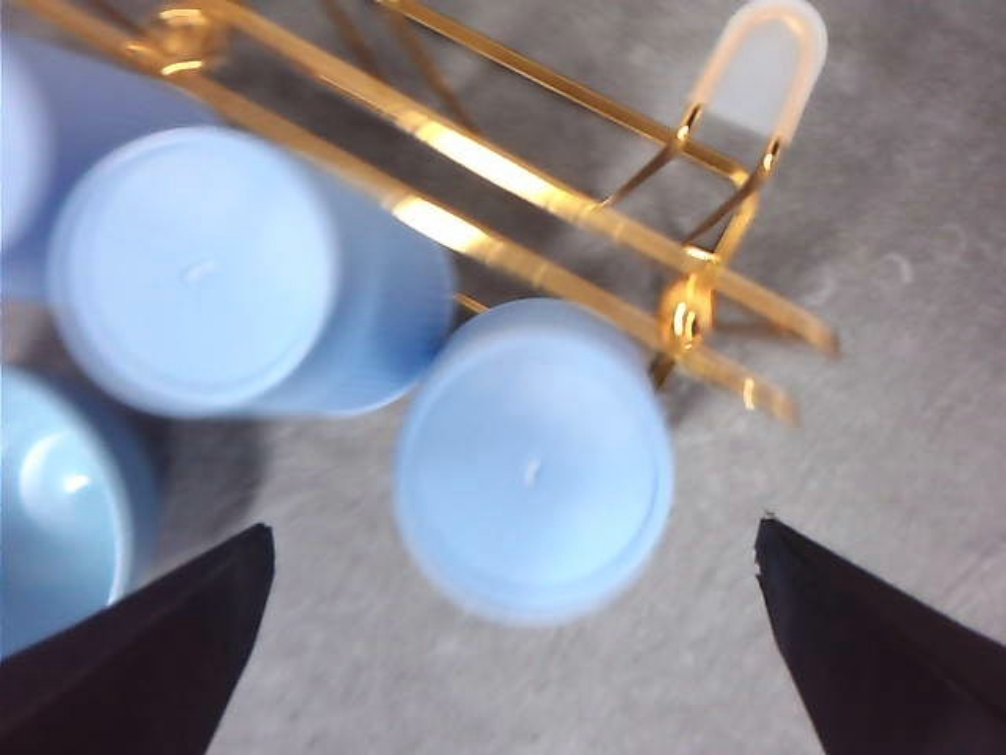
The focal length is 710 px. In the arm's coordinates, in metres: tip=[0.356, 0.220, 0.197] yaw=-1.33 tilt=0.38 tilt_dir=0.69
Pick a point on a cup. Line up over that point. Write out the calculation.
Cup: at (536, 475)
Where the gripper would land: (534, 522)
Error right in the image ≈ 0.001 m
Error up in the image ≈ 0.009 m
Image right, in the arm's axes = (cos(yaw), sin(yaw)) = (cos(-1.33), sin(-1.33)) = (0.238, -0.971)
Image up, in the arm's axes = (-sin(yaw), cos(yaw)) = (0.971, 0.238)
Move = error right · image right + error up · image up = 0.001 · (0.238, -0.971) + 0.009 · (0.971, 0.238) = (0.009, 0.001) m
Target = tip + move = (0.356, 0.220) + (0.009, 0.001) = (0.365, 0.221) m
Length of the move = √(0.009² + 0.001²) = 0.009 m
Lined up before the move (within 0.02 m)? 0.009 < 0.02, so yes
